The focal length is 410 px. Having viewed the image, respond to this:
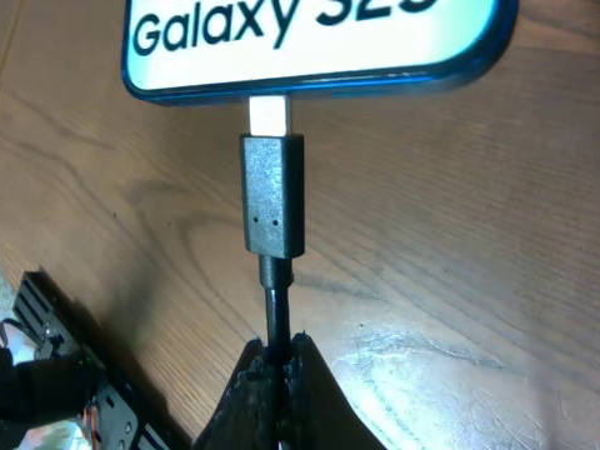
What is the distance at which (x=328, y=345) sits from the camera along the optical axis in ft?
0.978

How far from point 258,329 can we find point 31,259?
41.0cm

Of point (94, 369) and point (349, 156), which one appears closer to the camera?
point (349, 156)

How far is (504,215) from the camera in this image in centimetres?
24.9

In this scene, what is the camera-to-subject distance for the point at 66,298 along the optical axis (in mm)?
487

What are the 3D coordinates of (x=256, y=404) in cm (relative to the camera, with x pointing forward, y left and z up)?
(6.4, 0.7, -2.8)

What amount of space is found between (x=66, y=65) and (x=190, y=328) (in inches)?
17.27

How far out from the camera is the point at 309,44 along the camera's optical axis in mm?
66

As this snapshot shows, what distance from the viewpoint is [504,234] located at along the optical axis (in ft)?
0.813

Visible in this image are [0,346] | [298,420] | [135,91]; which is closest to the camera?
[298,420]

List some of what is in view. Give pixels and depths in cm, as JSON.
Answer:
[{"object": "charger", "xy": [273, 205], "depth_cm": 8.5}]

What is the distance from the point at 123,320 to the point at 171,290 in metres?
0.084

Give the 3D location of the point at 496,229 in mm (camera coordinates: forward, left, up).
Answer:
(250, -116, -3)

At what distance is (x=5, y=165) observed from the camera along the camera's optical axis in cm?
62.5

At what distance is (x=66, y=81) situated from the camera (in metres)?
0.545

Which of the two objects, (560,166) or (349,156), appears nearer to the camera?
(560,166)

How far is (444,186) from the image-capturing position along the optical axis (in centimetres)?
26.8

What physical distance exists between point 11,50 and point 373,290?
0.755 metres
